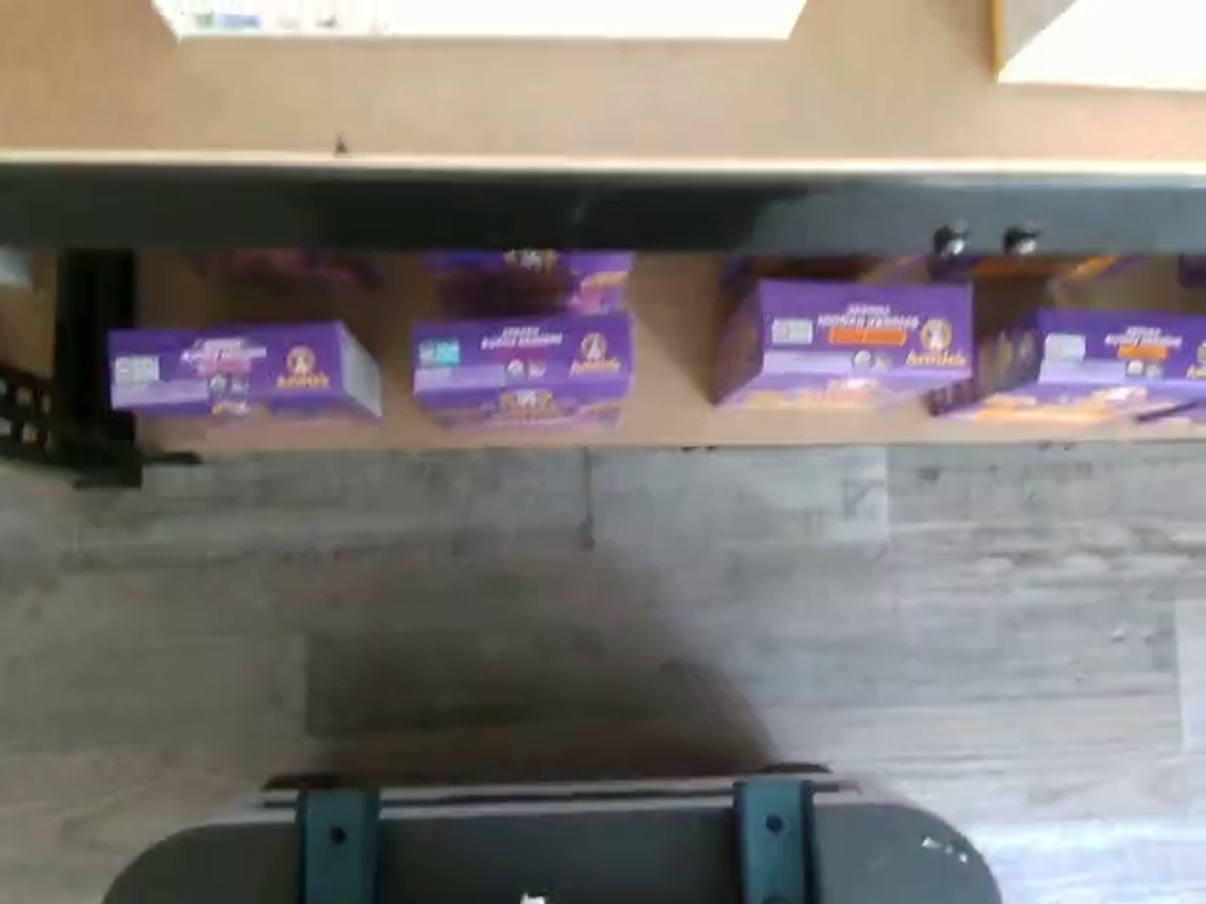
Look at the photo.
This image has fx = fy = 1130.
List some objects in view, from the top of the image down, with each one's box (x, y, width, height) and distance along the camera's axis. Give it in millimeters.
1. purple box: [428, 249, 207, 67]; 802 mm
2. purple box: [716, 281, 256, 128]; 718 mm
3. purple box: [927, 309, 279, 117]; 738 mm
4. purple box: [413, 313, 220, 115]; 709 mm
5. purple box: [109, 322, 274, 96]; 699 mm

